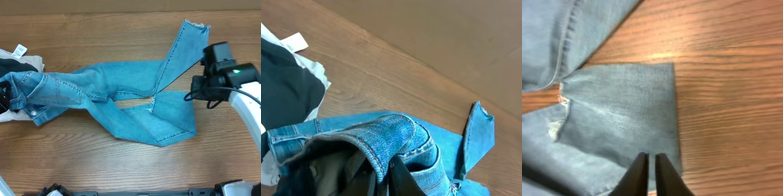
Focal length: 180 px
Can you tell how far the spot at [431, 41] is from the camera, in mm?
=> 607
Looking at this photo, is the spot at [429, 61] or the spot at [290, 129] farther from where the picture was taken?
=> spot at [429, 61]
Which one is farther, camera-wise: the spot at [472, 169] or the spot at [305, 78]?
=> spot at [472, 169]
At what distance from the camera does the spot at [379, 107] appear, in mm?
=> 488
